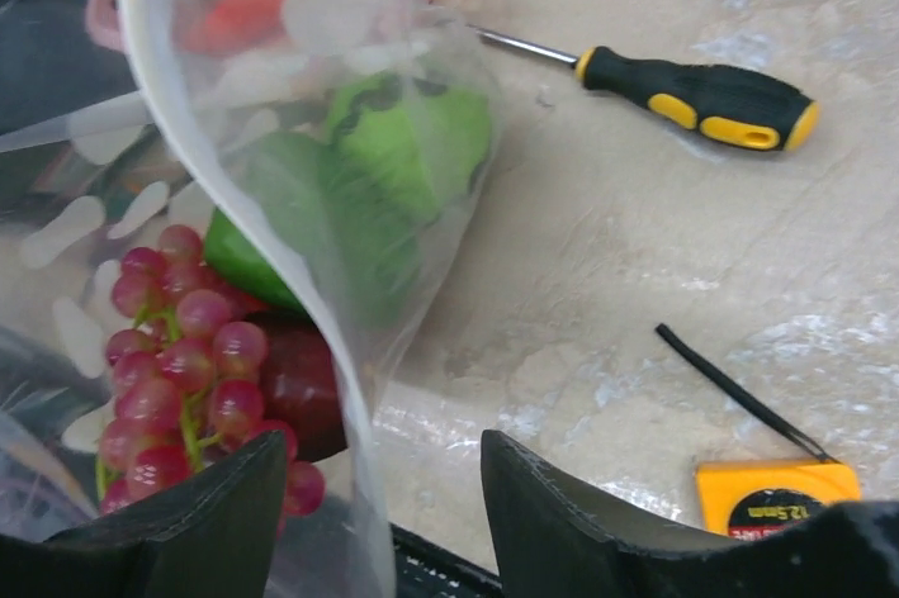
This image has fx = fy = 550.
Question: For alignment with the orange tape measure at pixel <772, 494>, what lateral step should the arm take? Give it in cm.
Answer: 16.1 centimetres right or so.

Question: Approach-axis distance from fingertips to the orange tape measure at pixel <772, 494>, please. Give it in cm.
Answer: Close to 2.7 centimetres.

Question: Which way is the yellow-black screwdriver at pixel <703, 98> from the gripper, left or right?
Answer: Right, judging by the image.

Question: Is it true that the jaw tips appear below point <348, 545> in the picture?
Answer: No.

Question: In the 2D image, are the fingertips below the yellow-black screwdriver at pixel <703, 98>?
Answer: Yes.

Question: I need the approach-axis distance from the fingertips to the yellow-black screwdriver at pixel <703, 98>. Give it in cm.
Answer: Still 14.5 centimetres.

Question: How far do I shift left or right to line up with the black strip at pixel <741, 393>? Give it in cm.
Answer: Roughly 16.2 centimetres right for the black strip at pixel <741, 393>.

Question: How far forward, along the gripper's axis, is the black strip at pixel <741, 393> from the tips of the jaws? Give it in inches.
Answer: It's 2.7 inches.

